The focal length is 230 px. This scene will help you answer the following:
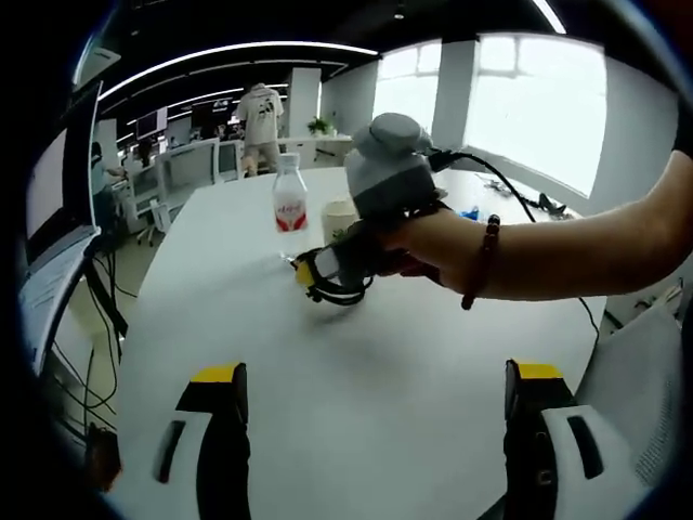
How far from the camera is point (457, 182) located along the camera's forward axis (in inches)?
40.58

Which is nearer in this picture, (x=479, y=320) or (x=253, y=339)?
(x=253, y=339)

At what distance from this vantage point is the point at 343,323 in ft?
0.90

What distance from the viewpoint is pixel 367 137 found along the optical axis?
148mm

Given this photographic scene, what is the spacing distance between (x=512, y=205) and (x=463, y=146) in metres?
2.16

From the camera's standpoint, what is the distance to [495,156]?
2.16m

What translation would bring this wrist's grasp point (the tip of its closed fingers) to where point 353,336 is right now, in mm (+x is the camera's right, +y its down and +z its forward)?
(-15, 29, 134)

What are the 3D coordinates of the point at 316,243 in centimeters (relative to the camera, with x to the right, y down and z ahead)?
(-9.8, -4.6, 42.5)

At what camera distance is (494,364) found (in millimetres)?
229

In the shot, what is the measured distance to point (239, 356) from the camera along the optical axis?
0.21 metres

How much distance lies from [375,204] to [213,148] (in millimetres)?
1461

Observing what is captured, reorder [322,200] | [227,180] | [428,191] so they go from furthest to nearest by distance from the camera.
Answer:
[227,180] → [322,200] → [428,191]

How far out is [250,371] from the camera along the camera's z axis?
0.20 meters

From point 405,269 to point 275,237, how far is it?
32.3 cm

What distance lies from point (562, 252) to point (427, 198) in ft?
0.34

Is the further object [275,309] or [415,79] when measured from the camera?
[415,79]

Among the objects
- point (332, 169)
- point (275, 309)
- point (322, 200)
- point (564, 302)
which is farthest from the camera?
point (332, 169)

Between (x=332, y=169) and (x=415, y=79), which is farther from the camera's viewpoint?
(x=415, y=79)

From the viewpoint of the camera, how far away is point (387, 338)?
259 millimetres

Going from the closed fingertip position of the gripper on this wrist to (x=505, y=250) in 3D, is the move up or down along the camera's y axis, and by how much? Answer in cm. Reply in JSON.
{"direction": "up", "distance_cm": 6.1}

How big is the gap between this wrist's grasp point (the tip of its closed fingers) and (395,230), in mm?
90

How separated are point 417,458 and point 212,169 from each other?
1.63 meters

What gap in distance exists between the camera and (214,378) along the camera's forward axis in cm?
7.8

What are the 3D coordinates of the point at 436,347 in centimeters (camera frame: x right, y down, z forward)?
(8.1, 9.4, 25.2)

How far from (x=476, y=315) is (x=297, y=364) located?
0.24 meters

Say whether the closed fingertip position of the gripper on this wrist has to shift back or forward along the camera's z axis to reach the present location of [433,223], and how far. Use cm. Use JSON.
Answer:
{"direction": "forward", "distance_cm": 2.6}

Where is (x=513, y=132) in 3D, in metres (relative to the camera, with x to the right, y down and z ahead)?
(1.647, -1.531, 1.887)
